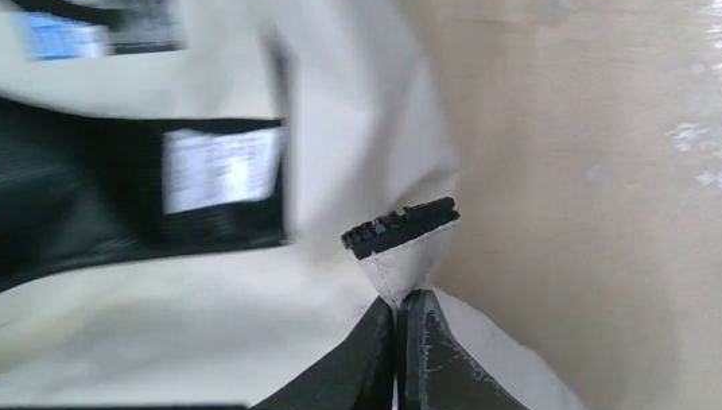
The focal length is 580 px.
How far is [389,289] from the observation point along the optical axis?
0.488ft

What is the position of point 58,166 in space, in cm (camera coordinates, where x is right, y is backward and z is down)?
(-13.7, -28.4, -1.8)

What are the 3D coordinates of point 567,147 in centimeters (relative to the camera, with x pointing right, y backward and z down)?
(9.6, -26.0, -2.7)

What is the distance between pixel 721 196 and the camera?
0.240 m

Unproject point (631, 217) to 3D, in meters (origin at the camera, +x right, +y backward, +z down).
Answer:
(0.122, -0.250, 0.006)

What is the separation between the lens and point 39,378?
11.01 inches

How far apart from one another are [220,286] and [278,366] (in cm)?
4.8

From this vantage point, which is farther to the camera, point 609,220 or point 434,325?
point 609,220

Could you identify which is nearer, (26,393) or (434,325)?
(434,325)

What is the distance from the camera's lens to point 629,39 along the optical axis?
10.03 inches

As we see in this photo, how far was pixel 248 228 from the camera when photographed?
10.57 inches

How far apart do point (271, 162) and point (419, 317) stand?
6.30 inches

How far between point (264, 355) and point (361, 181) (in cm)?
9.9

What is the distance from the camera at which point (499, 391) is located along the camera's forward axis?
83 millimetres

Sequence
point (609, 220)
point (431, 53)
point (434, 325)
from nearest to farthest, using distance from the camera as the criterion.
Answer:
point (434, 325) < point (609, 220) < point (431, 53)

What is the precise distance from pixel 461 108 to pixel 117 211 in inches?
6.61

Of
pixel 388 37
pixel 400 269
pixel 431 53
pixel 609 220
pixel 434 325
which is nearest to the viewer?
pixel 434 325

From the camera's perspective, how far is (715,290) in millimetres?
238

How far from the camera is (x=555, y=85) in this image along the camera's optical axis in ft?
0.864

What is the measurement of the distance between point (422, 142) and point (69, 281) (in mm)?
183

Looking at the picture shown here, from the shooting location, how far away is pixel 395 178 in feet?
0.739

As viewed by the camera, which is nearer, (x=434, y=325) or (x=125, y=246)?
(x=434, y=325)

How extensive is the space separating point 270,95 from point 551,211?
5.41 inches
